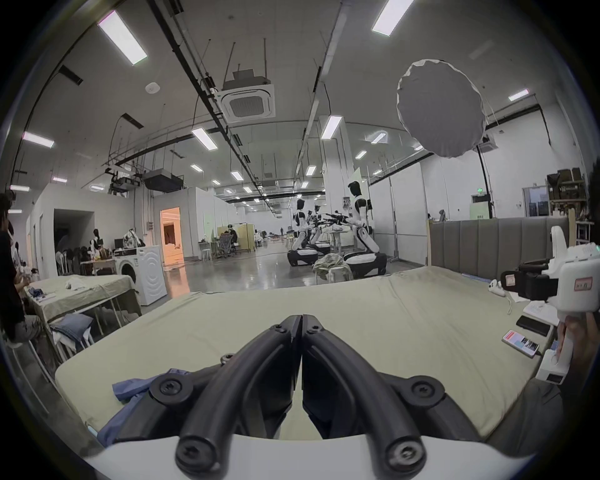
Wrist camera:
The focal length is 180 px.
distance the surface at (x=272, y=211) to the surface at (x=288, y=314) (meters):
7.97
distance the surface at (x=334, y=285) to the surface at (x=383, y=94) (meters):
6.57
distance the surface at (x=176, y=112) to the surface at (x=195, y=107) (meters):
0.85
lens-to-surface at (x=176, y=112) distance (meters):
3.81
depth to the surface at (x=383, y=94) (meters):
4.19
